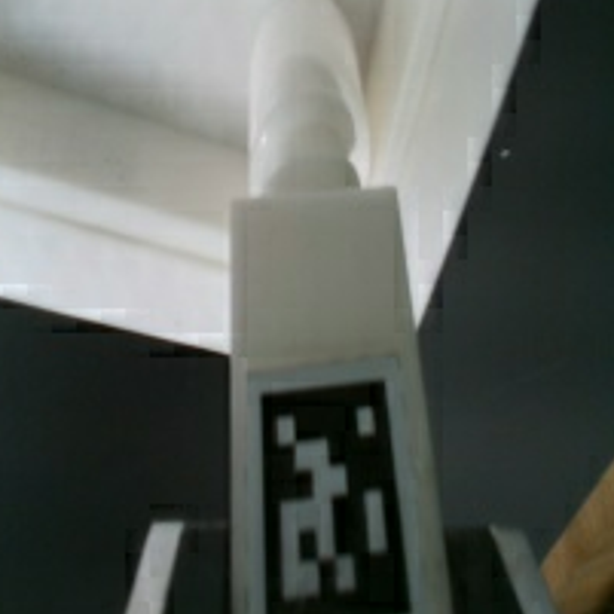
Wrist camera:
Query: Which one is deeper in the image, the point at (x=487, y=505) or the point at (x=542, y=29)? Tell me briefly.
Result: The point at (x=487, y=505) is more distant.
Query: Which one is deeper in the image, the point at (x=484, y=178) or the point at (x=420, y=96)? Tell me briefly.
Result: The point at (x=484, y=178) is more distant.
Query: Which one is deeper in the image, the point at (x=160, y=499) or the point at (x=126, y=230)? Tell me briefly.
Result: The point at (x=160, y=499) is more distant.
Query: How far off is the point at (x=490, y=383) from whoever took this picture? Tell me briefly.
Result: The depth is 21.8 cm.
